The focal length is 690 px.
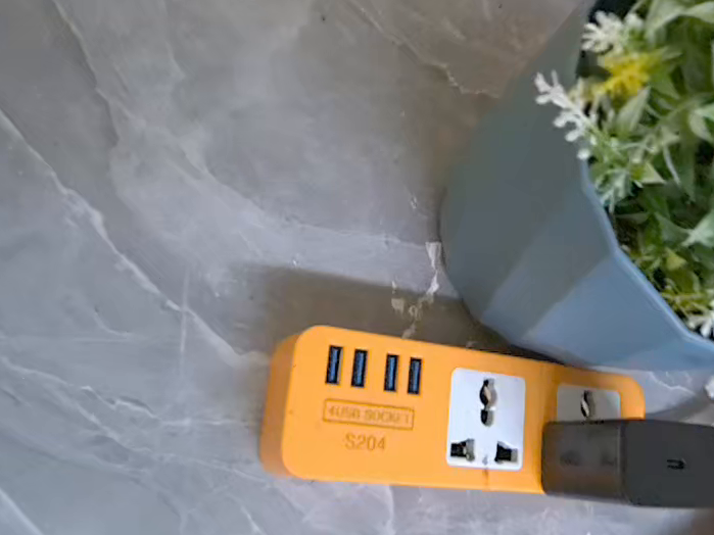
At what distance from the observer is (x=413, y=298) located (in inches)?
11.65

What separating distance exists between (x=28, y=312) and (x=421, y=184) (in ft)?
0.514

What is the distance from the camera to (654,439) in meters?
0.228

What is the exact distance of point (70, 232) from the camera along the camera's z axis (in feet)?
0.842

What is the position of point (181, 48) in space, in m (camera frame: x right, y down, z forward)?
(-0.066, -0.081, 0.283)

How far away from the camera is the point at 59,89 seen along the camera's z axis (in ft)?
0.869

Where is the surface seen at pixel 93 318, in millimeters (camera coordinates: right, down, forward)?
(-87, 16, 253)

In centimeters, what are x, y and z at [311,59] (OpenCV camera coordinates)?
(-1.7, -8.4, 30.1)

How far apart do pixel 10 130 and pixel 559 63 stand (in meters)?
0.187

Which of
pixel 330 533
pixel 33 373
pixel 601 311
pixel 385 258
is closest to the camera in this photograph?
pixel 601 311

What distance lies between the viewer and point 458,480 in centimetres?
25.3

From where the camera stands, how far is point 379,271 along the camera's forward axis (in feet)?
0.961

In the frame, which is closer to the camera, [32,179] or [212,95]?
[32,179]

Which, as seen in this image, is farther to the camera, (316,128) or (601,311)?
(316,128)

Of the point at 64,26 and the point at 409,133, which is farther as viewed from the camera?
the point at 409,133

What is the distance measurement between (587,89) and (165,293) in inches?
6.46

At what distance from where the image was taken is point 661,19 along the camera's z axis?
0.544ft

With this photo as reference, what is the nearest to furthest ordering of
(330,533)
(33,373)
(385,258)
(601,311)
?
(601,311)
(33,373)
(330,533)
(385,258)

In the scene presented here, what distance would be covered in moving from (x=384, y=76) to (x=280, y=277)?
0.332ft

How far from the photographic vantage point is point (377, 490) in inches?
10.79

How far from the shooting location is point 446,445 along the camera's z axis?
255 mm

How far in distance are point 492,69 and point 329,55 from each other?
0.085 m

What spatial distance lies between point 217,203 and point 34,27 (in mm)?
84
